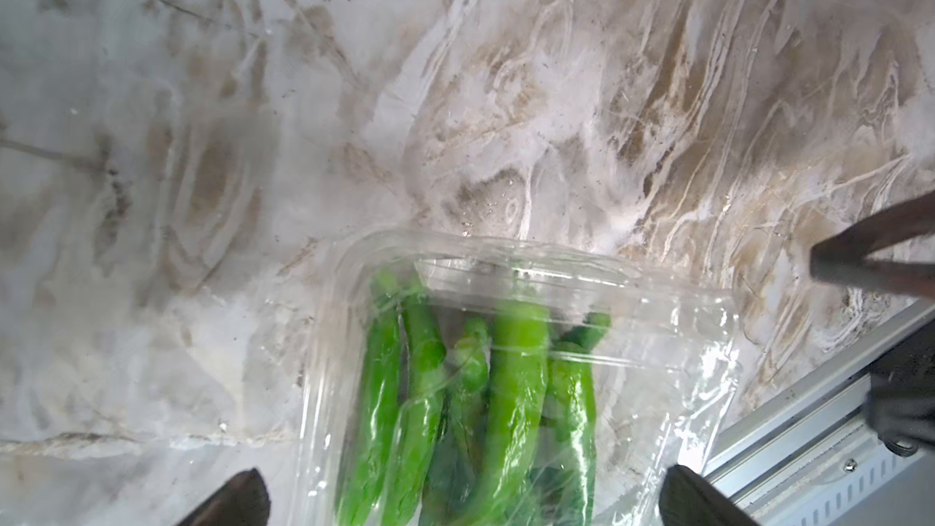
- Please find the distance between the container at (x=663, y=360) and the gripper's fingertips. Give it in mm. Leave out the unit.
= 157
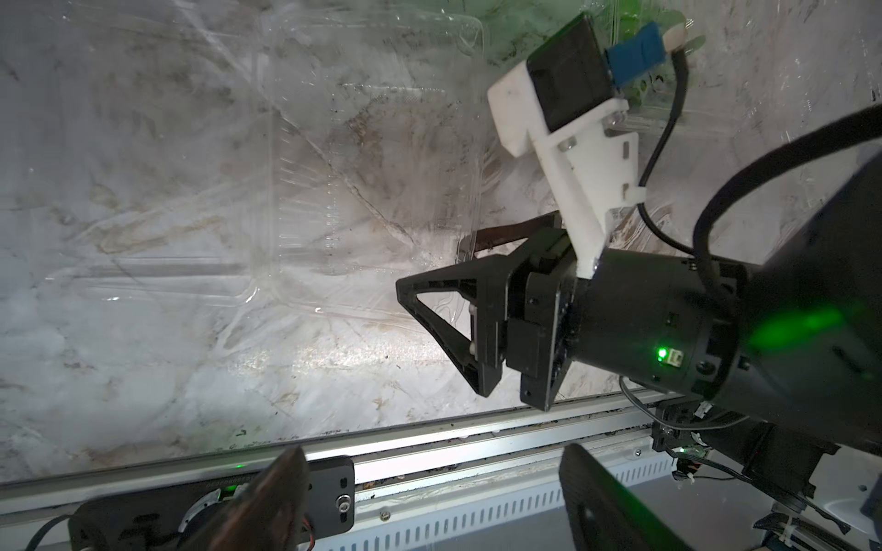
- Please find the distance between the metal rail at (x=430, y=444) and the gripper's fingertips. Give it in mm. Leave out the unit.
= 249
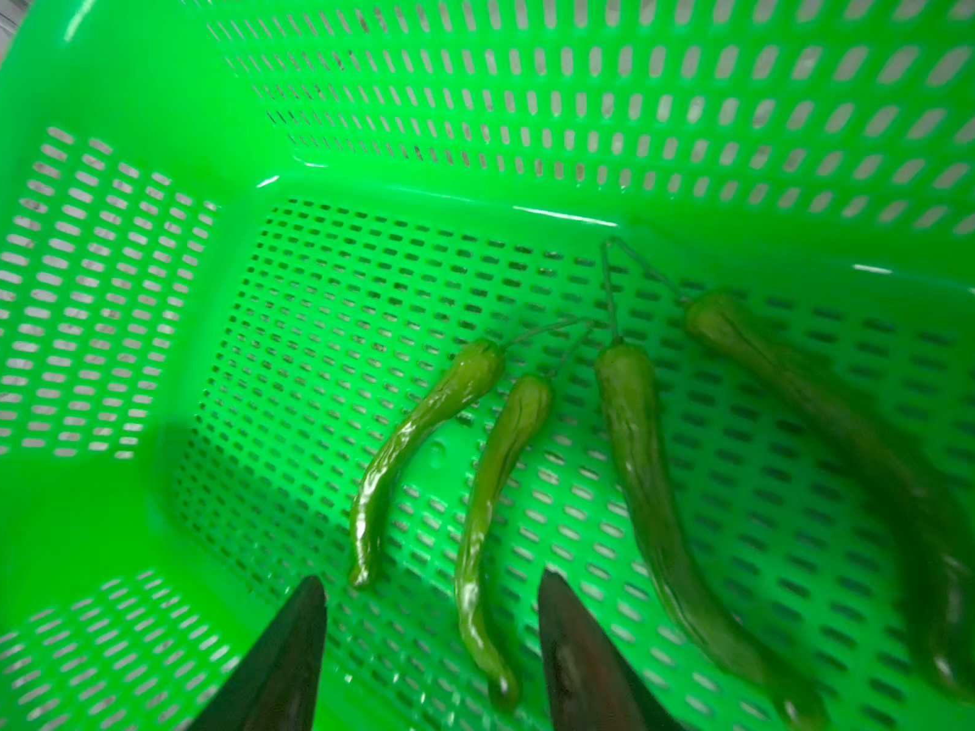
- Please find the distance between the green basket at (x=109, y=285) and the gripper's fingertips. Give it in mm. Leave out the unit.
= 198
